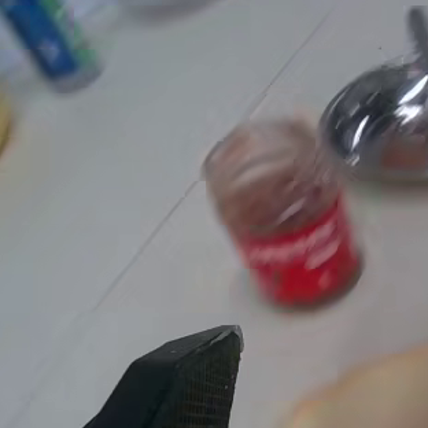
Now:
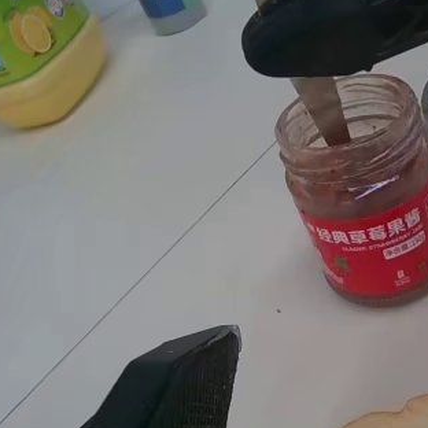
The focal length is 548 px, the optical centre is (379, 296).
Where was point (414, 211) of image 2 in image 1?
[327, 226]
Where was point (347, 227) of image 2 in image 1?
[274, 244]
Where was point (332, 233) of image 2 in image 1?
[263, 251]
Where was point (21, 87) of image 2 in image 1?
out of view
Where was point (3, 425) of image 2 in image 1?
out of view
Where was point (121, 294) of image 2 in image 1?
[72, 336]
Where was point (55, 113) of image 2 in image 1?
out of view
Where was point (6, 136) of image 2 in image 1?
out of view
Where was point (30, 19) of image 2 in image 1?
out of view
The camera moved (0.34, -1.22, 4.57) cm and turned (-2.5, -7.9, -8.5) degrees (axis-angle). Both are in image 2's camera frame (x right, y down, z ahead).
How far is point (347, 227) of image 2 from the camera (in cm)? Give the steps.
In image 1: (274, 244)
Lens distortion: small
Corrected for the turn = (274, 244) rotated by (2.5, 7.9, 8.5) degrees = (361, 212)
Disparity in y = 212 - 227 = -15 px
Pixels from centre = 212 - 296 = -84 px
Depth = (focal length · move down - pixels from centre · move ahead) / disparity = (548 · (-1.22) - (-84) · 4.57) / (-15) = (-668.56 - (-383.88)) / (-15) = -284.68 / (-15) = 19.0 cm
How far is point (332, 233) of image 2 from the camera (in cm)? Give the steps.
In image 1: (263, 251)
Lens distortion: small
Corrected for the turn = (263, 251) rotated by (2.5, 7.9, 8.5) degrees = (349, 217)
Disparity in x = 349 - 332 = 17 px
Pixels from centre = 349 - 379 = -30 px
Depth = (focal length · move right - pixels from centre · move ahead) / disparity = (548 · 0.34 - (-30) · 4.57) / 17 = (186.32 - (-137.1)) / 17 = 323.42 / 17 = 19.0 cm
